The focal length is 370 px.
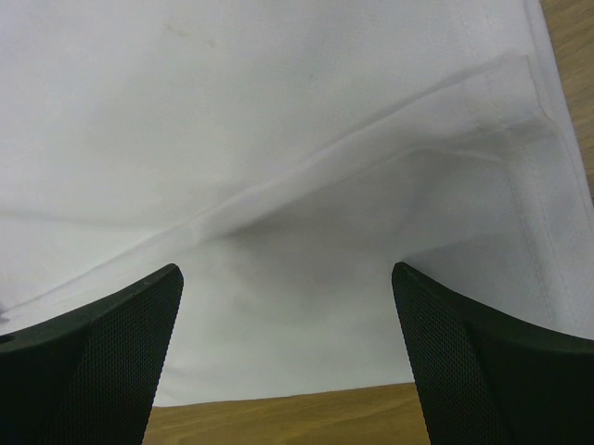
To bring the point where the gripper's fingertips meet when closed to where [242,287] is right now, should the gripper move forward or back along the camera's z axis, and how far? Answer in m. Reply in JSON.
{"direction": "forward", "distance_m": 0.036}

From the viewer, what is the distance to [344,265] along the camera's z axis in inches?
6.30

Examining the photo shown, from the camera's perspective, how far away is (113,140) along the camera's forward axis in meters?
0.17

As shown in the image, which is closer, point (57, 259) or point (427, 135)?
point (427, 135)

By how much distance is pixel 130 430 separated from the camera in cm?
10.4

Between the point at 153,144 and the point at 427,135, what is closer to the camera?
the point at 427,135

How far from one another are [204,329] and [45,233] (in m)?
0.12

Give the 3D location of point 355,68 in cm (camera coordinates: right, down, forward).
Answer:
(1.9, -5.5, 12.7)

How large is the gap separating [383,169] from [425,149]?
16 millimetres

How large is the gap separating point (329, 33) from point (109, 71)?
0.10 m

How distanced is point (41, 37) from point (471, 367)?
0.701 feet

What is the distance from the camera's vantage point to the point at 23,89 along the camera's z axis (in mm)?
181

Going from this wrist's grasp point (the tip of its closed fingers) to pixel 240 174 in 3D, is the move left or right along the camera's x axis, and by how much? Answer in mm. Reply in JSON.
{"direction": "left", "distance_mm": 20}

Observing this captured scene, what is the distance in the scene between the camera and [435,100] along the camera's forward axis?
123mm

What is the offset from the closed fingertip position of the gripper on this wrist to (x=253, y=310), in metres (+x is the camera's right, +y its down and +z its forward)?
(-0.018, 0.025, 0.039)

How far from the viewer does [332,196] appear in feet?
0.49

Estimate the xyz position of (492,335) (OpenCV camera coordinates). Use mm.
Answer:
(41, 23, 76)

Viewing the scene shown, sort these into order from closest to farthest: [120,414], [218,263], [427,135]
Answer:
[120,414] < [427,135] < [218,263]

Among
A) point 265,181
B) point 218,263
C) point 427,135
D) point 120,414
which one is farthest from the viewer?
point 218,263

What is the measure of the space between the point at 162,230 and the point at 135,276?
0.04 metres

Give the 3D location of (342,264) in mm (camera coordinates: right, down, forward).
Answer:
(19, 18, 160)

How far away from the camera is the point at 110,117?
170 mm

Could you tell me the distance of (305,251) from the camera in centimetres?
16.4

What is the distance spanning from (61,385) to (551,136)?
15.0cm

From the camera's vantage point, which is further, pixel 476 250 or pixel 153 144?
pixel 153 144

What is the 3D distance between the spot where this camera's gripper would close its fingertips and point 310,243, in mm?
20

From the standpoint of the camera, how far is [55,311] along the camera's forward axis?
24.7 cm
